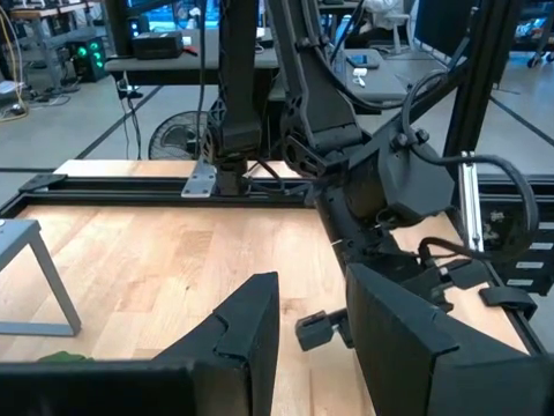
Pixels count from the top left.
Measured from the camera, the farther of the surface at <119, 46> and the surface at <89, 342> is the surface at <119, 46>.
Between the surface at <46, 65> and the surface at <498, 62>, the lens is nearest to the surface at <498, 62>.
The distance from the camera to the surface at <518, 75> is 451.0 cm.
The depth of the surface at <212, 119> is 56.3 cm.
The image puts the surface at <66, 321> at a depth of 43.4 cm.
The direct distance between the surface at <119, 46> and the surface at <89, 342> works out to 84.1 cm.
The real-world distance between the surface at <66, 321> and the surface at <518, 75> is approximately 544.6 cm.
